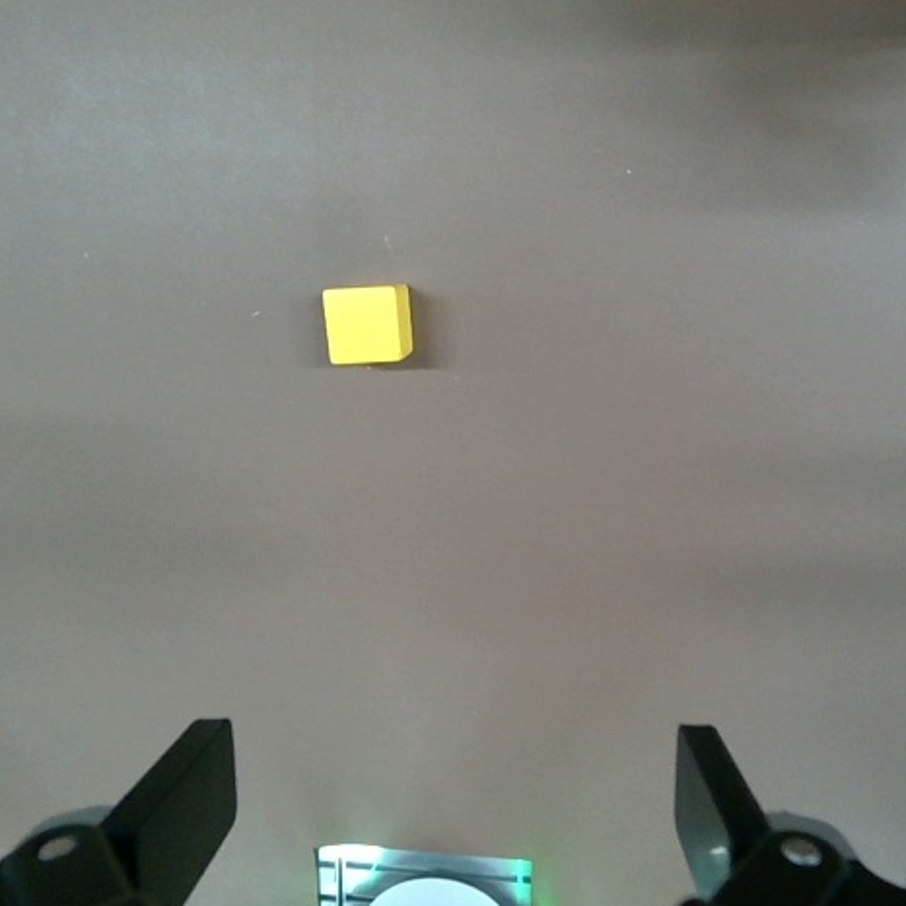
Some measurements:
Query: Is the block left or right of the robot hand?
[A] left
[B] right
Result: [A] left
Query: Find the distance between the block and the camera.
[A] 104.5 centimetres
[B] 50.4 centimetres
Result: [B] 50.4 centimetres
